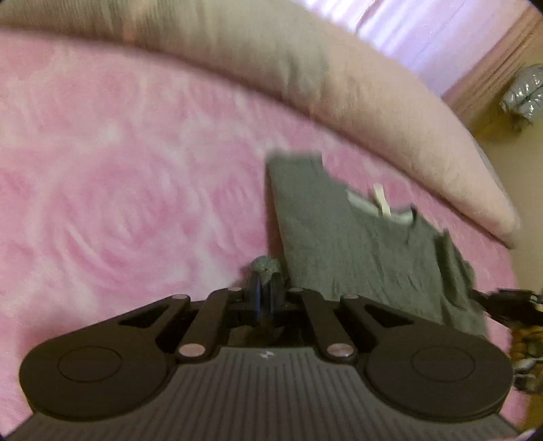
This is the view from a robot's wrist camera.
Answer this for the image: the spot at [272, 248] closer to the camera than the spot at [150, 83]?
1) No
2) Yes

2

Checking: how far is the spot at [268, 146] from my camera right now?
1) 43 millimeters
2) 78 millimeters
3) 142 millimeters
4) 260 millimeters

4

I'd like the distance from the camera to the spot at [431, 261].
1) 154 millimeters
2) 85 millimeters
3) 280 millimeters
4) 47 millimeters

3

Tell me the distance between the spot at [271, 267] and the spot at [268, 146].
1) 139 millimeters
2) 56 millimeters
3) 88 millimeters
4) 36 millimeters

1

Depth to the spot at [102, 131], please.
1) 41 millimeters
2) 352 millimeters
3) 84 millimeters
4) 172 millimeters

4

